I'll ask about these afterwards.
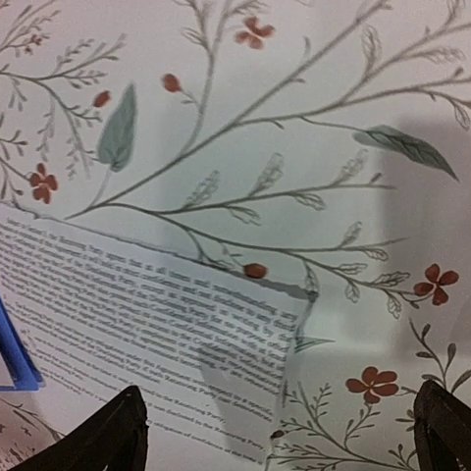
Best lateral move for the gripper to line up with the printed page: left.
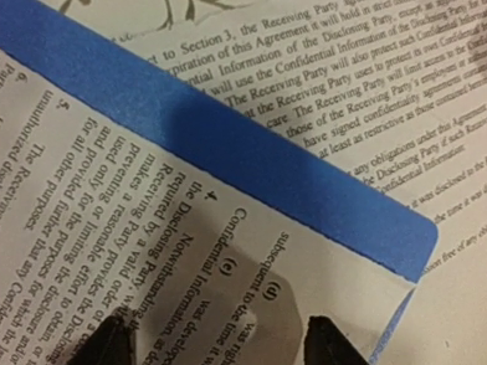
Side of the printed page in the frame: right.
